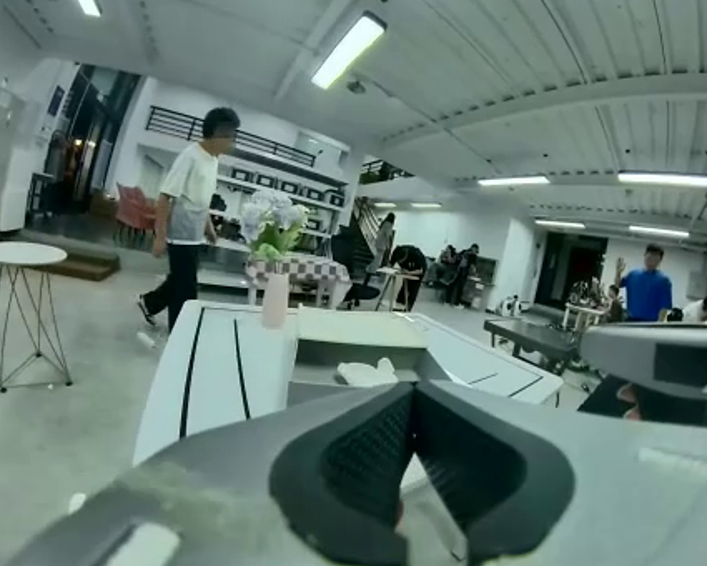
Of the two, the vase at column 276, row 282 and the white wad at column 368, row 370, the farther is the vase.
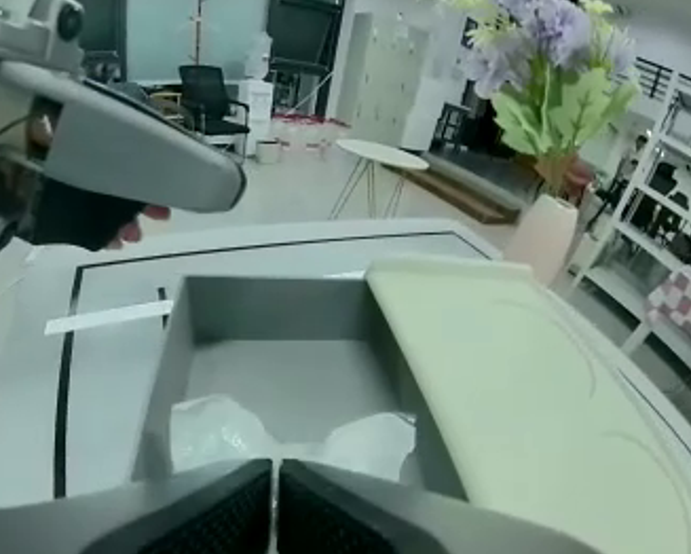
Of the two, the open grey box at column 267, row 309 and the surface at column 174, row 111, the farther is the surface at column 174, row 111.
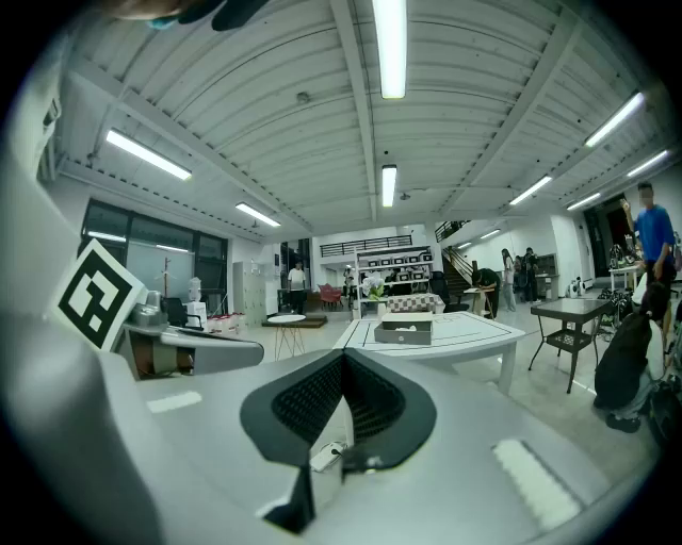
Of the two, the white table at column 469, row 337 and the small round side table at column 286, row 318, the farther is the small round side table.
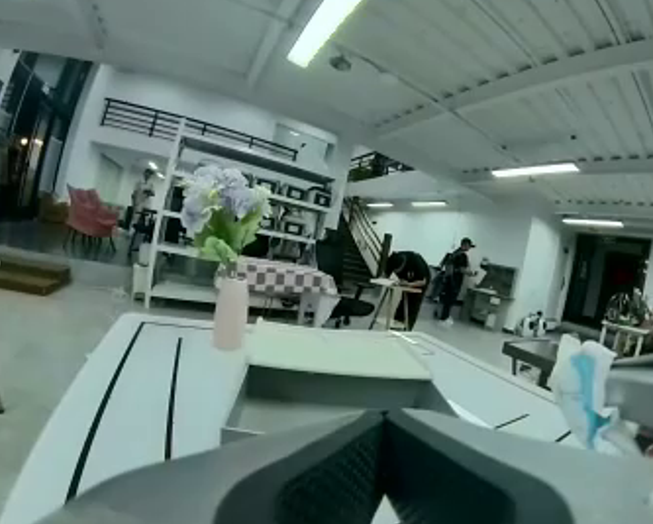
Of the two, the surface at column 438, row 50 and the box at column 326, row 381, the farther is the surface at column 438, row 50.
